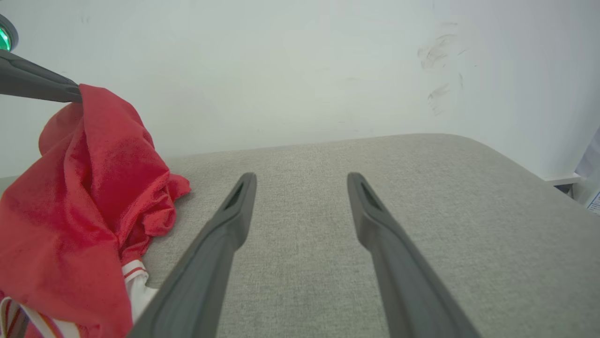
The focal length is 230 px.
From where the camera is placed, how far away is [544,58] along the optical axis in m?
0.500

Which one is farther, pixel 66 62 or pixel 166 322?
pixel 66 62

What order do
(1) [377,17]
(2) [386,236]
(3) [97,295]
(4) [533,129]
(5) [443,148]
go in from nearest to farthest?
(2) [386,236]
(3) [97,295]
(5) [443,148]
(1) [377,17]
(4) [533,129]

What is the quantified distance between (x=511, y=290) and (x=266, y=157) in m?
0.314

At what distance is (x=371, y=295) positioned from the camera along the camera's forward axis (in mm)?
166

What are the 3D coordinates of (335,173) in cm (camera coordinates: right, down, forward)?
(5.1, 0.9, 30.6)

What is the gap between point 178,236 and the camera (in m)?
0.226

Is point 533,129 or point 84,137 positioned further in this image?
point 533,129

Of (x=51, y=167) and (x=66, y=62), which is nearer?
(x=51, y=167)

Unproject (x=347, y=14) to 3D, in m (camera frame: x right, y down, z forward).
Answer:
(0.102, -0.310, 0.458)

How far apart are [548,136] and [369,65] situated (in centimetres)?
57.5

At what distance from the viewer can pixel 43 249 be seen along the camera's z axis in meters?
0.156

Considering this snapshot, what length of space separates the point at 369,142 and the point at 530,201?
222 mm

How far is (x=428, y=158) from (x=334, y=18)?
0.341 meters

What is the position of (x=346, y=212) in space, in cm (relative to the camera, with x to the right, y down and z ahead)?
(5.2, 4.8, 23.8)

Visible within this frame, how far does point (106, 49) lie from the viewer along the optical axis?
478mm

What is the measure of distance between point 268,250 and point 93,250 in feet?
0.459

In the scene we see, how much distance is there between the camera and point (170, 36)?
47.1 cm

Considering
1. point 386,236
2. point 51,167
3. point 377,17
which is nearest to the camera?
point 386,236

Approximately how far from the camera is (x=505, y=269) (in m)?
0.176

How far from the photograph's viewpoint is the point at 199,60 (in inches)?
19.54

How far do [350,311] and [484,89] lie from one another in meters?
0.635

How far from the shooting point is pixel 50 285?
0.142 meters
